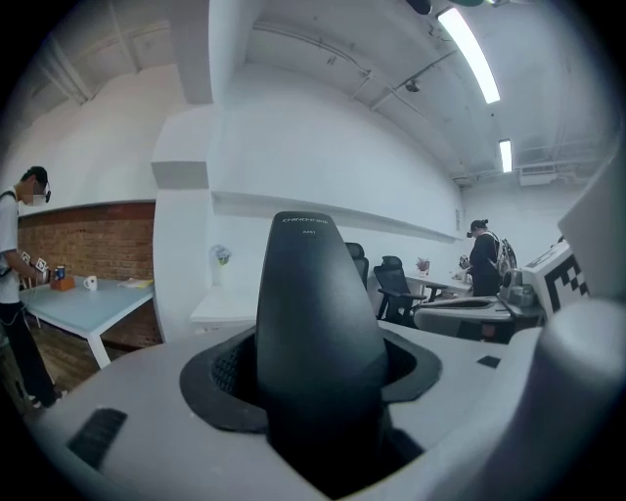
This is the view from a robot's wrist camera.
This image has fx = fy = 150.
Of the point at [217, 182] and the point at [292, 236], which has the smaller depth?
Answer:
point at [292, 236]
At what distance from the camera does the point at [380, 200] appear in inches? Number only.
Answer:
62.6
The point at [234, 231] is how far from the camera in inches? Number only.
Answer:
44.0
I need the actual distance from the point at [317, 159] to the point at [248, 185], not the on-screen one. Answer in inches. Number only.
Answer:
26.2
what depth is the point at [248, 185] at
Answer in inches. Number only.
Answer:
39.5
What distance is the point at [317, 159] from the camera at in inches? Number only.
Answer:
48.5
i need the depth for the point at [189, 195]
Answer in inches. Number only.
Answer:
31.8
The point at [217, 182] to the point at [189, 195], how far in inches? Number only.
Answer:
8.7
